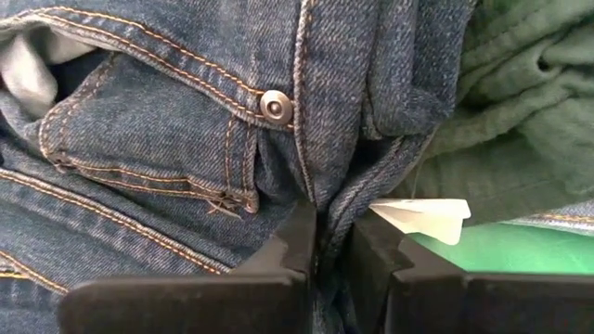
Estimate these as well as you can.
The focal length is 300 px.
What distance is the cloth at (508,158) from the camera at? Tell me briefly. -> 11.1 centimetres or so.
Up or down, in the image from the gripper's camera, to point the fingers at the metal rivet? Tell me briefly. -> Needs to go up.
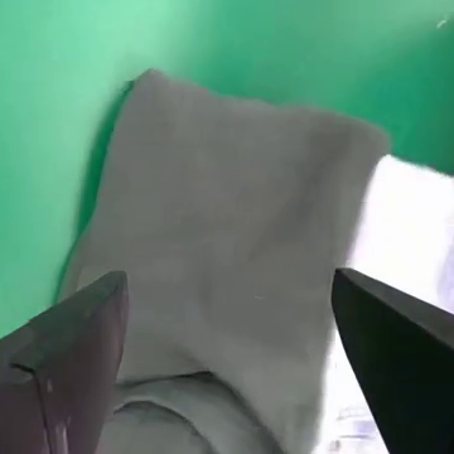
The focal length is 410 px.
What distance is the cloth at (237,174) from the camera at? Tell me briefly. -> 26.3 centimetres or so.
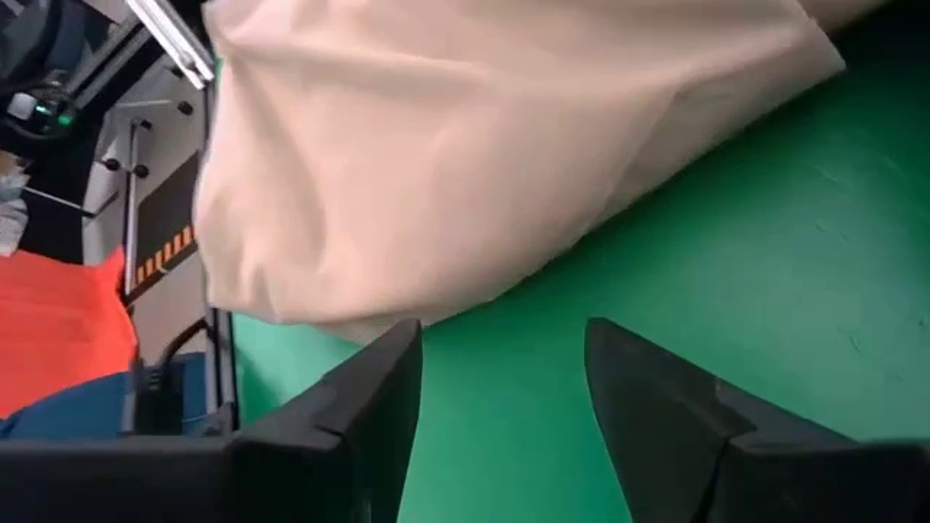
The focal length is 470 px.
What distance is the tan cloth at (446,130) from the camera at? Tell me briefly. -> 14.9 centimetres or so.
